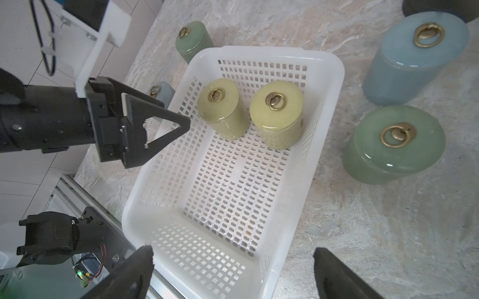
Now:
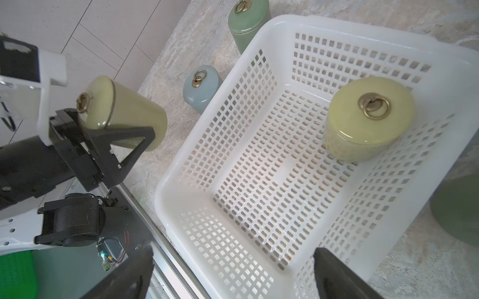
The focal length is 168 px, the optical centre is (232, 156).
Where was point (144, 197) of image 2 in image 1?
[119, 209]
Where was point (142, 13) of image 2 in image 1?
[104, 46]
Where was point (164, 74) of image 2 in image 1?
hidden
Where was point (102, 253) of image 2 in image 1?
[79, 271]
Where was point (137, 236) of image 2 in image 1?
[114, 247]
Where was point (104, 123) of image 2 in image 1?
moved
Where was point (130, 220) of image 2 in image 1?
[105, 235]
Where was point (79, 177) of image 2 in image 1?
moved
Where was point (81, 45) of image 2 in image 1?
[45, 79]
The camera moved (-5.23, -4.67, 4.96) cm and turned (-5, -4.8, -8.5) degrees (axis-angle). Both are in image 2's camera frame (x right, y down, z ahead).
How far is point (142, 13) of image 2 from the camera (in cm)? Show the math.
In image 1: (104, 46)
Lens distortion: small, but non-square pixels can throw off triangulation
Depth by eye ≈ 54.7 cm
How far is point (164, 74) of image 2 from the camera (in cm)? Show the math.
In image 1: hidden, so can't triangulate
Depth by eye ≈ 53.2 cm
